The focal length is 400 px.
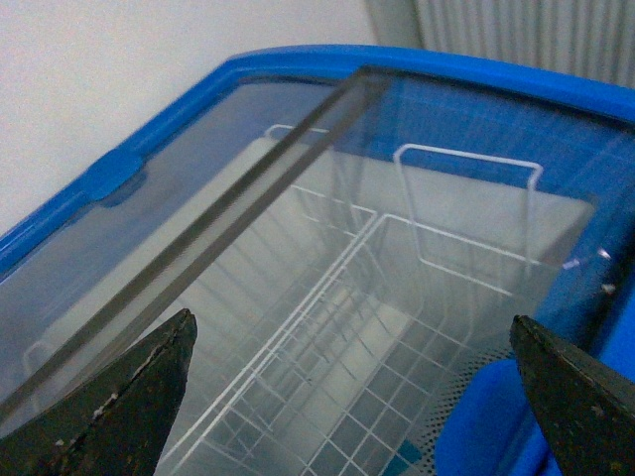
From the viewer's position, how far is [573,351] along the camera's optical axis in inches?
3.28

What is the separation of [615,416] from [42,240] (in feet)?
1.858

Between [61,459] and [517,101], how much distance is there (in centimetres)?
35.2

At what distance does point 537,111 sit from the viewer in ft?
0.994

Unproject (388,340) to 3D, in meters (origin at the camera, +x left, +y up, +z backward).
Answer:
(-0.113, -0.154, -0.629)

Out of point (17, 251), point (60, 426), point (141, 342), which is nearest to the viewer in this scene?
point (60, 426)

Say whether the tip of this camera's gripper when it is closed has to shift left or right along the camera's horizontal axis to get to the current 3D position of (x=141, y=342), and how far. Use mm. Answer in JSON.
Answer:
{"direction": "left", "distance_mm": 46}

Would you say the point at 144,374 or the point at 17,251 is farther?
the point at 17,251

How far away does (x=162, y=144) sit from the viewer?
1.720ft

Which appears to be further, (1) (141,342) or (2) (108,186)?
(2) (108,186)

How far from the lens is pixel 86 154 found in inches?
20.31

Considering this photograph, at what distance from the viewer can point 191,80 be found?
0.569 m

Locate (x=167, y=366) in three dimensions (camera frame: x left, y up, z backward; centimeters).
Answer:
(3.2, -2.6, -8.4)

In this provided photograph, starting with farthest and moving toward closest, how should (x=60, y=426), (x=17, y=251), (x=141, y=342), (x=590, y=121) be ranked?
(x=17, y=251)
(x=590, y=121)
(x=141, y=342)
(x=60, y=426)

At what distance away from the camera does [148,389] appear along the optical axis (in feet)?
0.254

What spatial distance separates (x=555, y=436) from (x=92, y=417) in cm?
9.1

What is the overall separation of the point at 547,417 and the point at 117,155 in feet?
1.796

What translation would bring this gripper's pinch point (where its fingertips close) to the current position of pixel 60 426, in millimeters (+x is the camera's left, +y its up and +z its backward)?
(50, -8, 39)

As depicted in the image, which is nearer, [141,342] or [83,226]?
[141,342]

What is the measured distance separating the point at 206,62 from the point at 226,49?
39 millimetres

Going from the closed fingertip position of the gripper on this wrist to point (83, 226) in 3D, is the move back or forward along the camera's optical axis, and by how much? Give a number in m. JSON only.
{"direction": "forward", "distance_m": 0.368}

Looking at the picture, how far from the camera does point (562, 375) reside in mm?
82

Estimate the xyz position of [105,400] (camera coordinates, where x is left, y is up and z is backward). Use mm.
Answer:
(37, -27, -68)

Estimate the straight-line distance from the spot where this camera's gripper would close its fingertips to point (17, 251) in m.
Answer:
0.519

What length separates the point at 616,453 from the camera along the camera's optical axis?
69 millimetres

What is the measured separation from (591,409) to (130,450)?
87 mm

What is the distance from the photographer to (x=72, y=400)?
0.068 metres
